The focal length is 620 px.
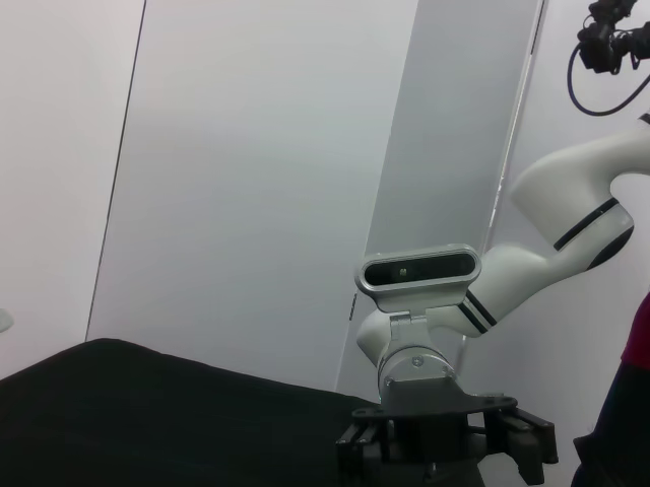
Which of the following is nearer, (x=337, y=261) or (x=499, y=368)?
(x=337, y=261)

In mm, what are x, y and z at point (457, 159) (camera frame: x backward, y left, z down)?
(-1148, -258, -160)

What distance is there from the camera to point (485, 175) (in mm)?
1155

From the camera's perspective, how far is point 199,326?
0.89m

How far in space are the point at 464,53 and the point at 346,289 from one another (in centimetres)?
51.8

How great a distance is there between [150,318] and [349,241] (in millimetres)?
306

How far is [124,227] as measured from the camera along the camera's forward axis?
0.87 meters

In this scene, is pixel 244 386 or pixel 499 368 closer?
pixel 244 386

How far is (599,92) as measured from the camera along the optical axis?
1139 millimetres

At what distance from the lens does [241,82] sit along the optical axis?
0.88 metres

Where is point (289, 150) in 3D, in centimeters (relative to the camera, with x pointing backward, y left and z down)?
(-88.6, 4.1, -13.7)

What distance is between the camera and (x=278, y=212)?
0.89 m

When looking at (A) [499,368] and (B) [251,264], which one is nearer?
(B) [251,264]

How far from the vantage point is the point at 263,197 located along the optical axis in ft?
2.90

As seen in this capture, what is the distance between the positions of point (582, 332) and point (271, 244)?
66.2 cm

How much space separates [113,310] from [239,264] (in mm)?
188

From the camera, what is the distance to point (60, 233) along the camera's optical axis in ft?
2.70

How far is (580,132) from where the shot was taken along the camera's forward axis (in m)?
1.15

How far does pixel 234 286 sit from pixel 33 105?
347 millimetres

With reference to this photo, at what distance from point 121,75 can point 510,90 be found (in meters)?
0.68

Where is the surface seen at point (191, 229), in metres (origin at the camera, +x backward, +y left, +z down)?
(-0.879, 0.180, -0.023)
